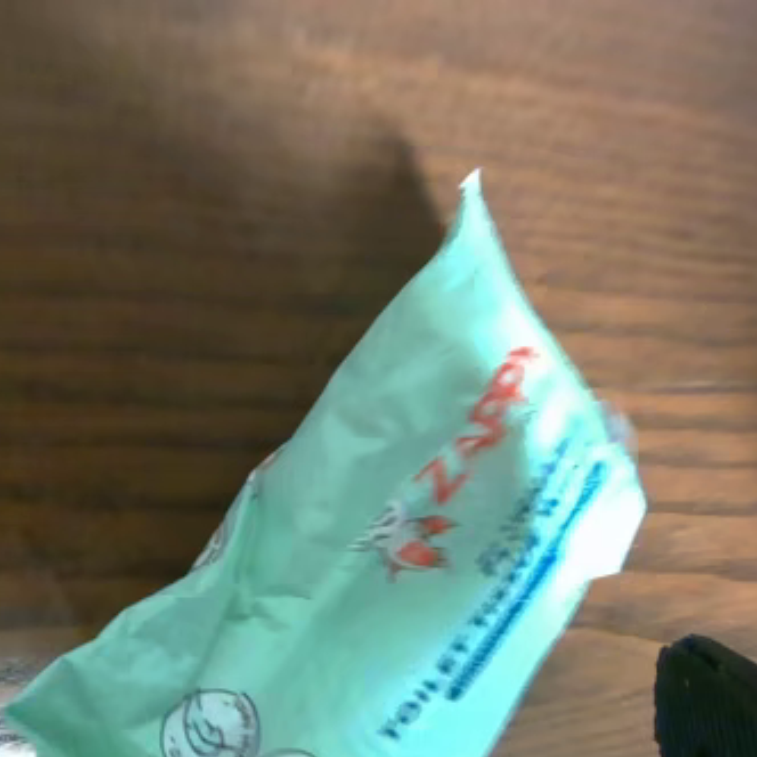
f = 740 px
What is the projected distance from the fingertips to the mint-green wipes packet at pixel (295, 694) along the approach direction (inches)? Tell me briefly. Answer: 0.3 inches from the fingertips.
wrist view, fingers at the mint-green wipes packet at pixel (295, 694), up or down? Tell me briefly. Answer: Head down to aim at the mint-green wipes packet at pixel (295, 694).
